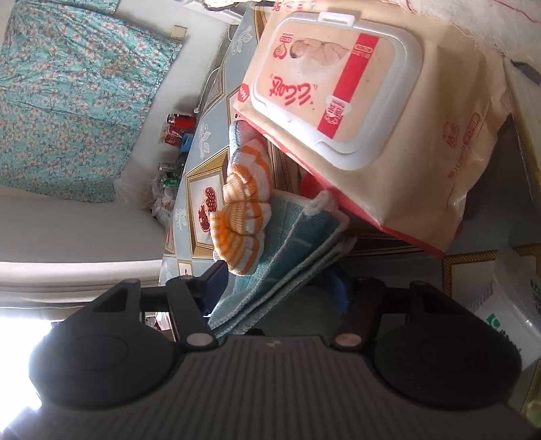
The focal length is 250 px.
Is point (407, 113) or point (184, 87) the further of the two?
point (184, 87)

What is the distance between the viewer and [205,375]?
0.04m

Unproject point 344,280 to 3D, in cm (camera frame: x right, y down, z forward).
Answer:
(2.8, 2.9, 9.5)

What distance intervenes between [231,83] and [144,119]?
1.45 metres

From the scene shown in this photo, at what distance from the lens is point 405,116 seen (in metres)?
0.07

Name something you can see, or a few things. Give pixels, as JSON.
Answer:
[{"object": "wipes pack", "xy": [355, 111]}]

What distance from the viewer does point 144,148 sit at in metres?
1.54

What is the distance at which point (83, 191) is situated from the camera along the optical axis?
1.42 m

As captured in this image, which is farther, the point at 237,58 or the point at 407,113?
the point at 237,58

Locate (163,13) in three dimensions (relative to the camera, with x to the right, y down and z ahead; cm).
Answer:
(-63.6, -111.2, 104.3)

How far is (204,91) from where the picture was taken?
144.0 centimetres

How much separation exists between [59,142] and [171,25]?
1002 mm

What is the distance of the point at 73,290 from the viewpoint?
116.3 cm

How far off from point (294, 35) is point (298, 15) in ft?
0.05

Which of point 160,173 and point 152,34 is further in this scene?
point 160,173

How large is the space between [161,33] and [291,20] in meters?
1.52

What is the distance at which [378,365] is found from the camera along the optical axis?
0.04 metres

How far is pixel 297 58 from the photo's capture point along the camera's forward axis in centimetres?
10.3
